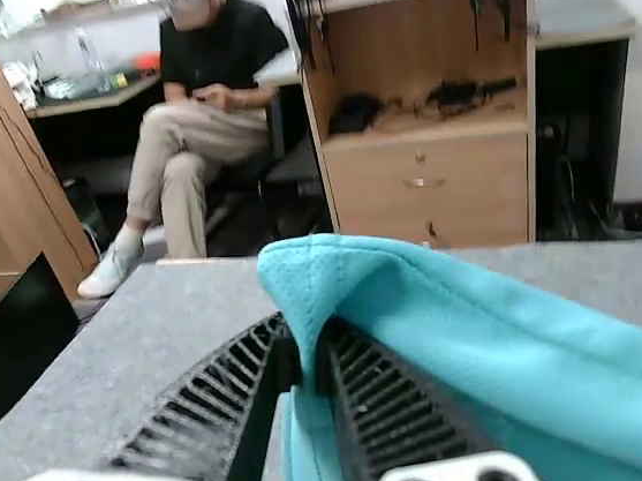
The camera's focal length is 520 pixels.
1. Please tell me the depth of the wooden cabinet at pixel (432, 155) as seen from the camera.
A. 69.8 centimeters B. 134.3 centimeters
B
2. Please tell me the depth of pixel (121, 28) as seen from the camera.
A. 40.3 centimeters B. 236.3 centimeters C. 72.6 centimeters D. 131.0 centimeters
B
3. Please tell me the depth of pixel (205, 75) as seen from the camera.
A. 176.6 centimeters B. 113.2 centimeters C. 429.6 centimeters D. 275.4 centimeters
A
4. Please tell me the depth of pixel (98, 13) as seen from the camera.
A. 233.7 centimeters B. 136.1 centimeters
A
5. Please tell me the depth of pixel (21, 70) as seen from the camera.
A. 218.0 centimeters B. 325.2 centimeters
A
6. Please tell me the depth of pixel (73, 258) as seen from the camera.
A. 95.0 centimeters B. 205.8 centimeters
B
